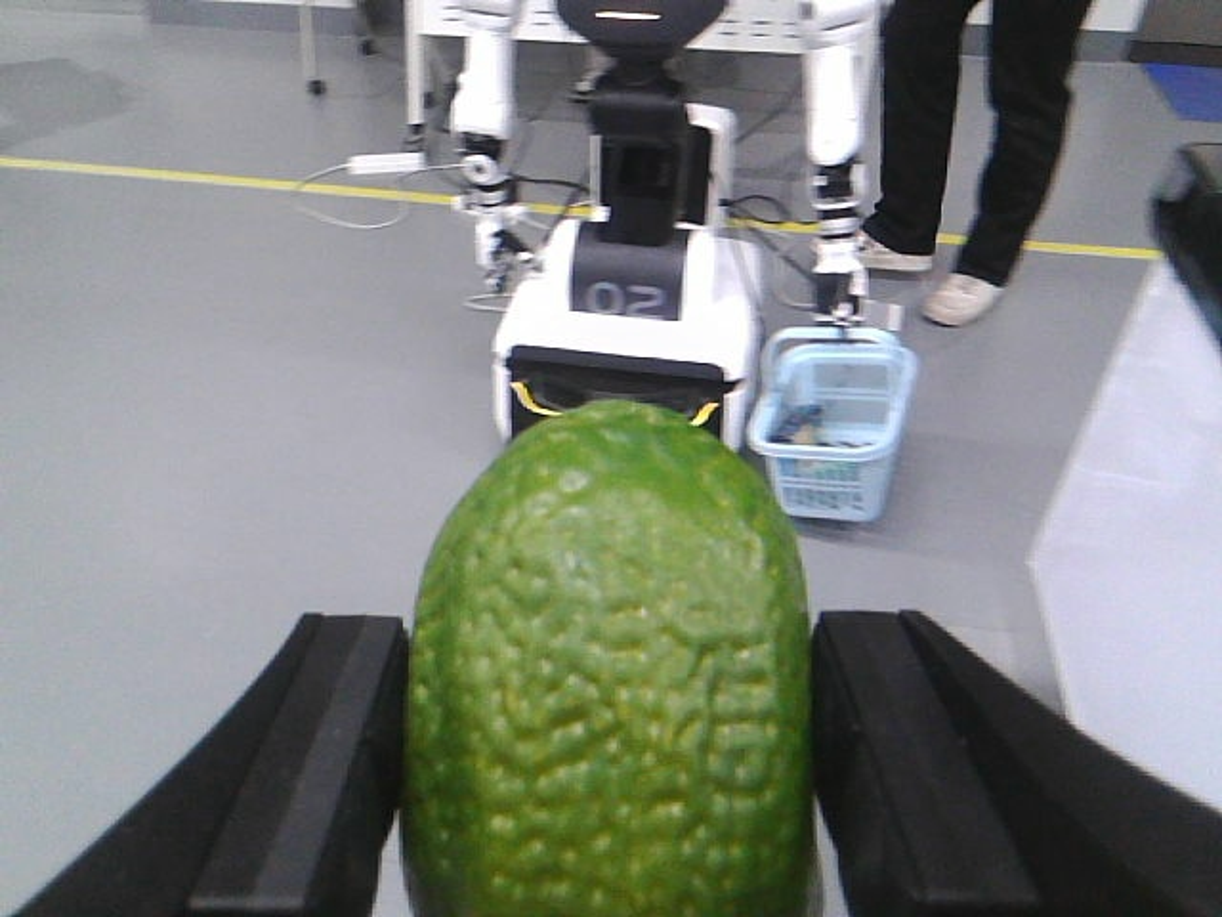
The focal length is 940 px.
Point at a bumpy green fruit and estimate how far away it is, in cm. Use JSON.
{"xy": [611, 669], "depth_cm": 9.9}
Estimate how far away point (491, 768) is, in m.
0.10
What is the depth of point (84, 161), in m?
3.12
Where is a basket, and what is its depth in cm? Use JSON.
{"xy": [833, 490], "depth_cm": 159.8}
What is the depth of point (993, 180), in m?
2.21
